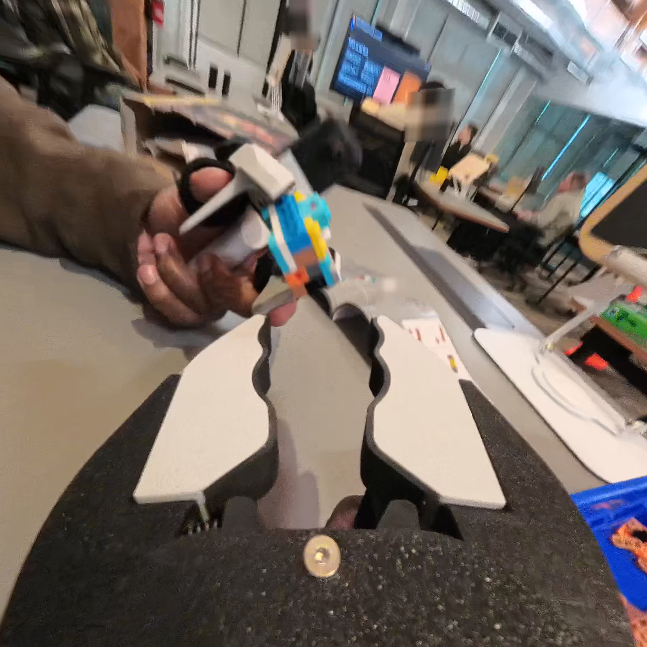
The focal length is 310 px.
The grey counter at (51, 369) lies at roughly 19.1 centimeters from the camera.
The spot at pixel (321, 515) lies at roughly 18.2 centimeters from the camera.
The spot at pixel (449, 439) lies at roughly 7.4 centimeters from the camera.
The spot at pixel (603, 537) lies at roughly 24.4 centimeters from the camera.
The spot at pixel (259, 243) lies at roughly 16.7 centimeters from the camera.
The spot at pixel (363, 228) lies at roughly 64.0 centimeters from the camera.
